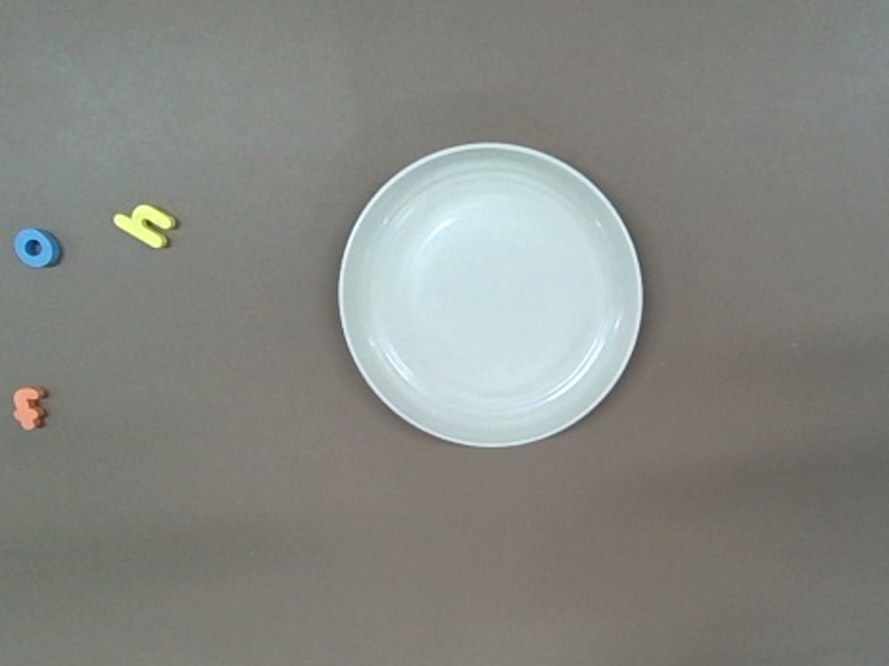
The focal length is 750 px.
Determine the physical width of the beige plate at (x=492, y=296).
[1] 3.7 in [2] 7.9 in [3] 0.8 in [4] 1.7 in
[2]
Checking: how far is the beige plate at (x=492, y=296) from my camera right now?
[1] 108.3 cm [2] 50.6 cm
[2]
